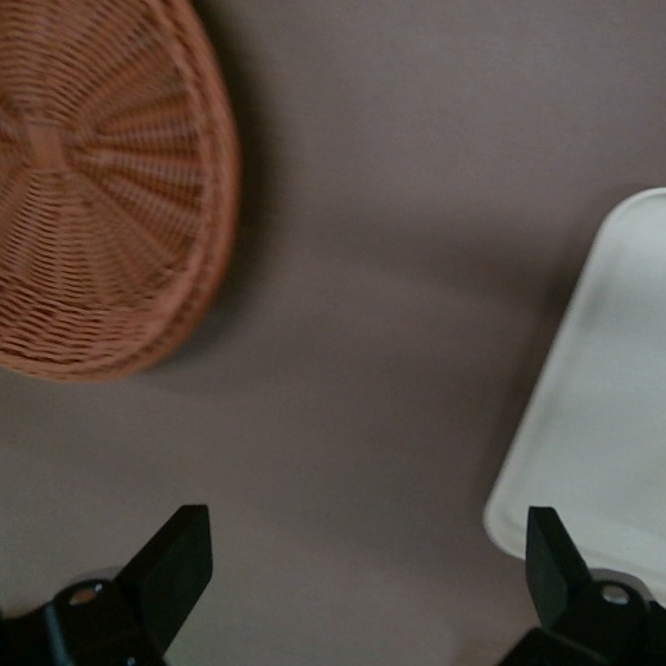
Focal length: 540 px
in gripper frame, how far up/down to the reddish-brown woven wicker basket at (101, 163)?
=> Up 13.3 cm
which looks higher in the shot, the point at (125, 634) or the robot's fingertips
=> The robot's fingertips
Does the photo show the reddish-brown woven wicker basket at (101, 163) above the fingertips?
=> Yes
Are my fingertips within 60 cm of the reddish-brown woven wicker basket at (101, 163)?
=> Yes
